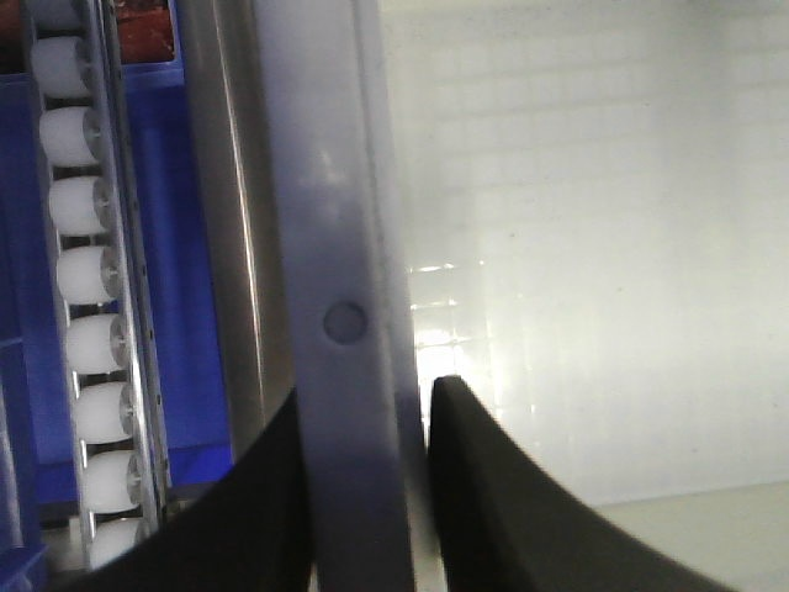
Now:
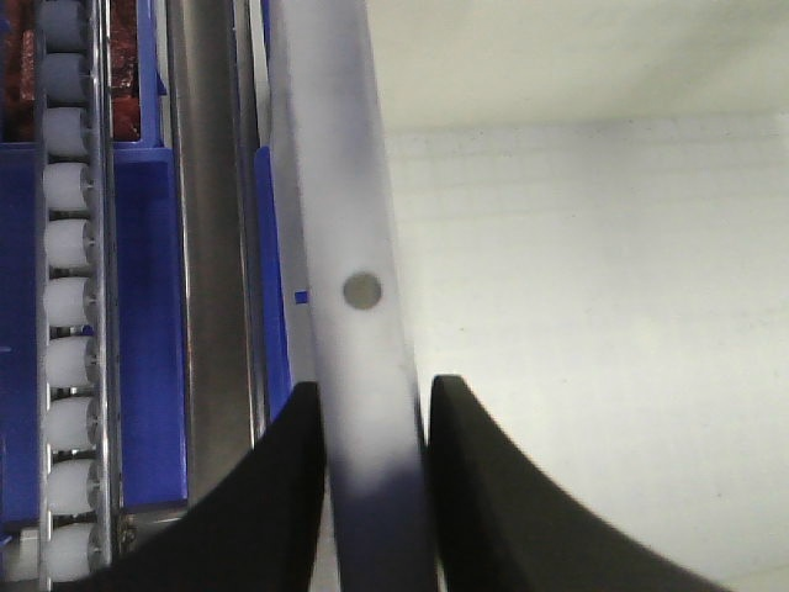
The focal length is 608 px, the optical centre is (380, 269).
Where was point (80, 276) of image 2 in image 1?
[97, 245]
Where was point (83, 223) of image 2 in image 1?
[92, 181]
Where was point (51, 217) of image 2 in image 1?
[55, 175]
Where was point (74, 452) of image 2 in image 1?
[111, 442]
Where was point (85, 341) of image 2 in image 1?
[110, 319]
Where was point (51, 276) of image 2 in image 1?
[64, 247]
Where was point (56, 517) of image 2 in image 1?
[97, 515]
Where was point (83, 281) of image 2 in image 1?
[100, 251]
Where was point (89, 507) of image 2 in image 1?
[132, 503]
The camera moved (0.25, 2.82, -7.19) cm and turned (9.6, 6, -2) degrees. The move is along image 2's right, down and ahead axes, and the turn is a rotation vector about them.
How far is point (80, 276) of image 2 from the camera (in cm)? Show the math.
In image 1: (97, 245)
Lens distortion: small
Corrected for the turn = (97, 245) rotated by (-9.6, -6, 2) degrees = (12, 337)
Disparity in x = 12 − 80 = -68 px
Pixels from centre = 12 − 380 = -368 px
Depth = (focal length × move right − pixels from centre × move ahead) / disparity = (608 × 0.25 − (-368) × (-7.19)) / (-68) = (152 − 2645.92) / (-68) = -2493.92 / (-68) = 36.7 cm
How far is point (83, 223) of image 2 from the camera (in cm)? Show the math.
In image 1: (92, 181)
Lens distortion: small
Corrected for the turn = (92, 181) rotated by (-9.6, -6, 2) degrees = (15, 270)
Disparity in x = 15 − 83 = -68 px
Pixels from centre = 15 − 380 = -365 px
Depth = (focal length × move right − pixels from centre × move ahead) / disparity = (608 × 0.25 − (-365) × (-7.19)) / (-68) = (152 − 2624.35) / (-68) = -2472.35 / (-68) = 36.4 cm
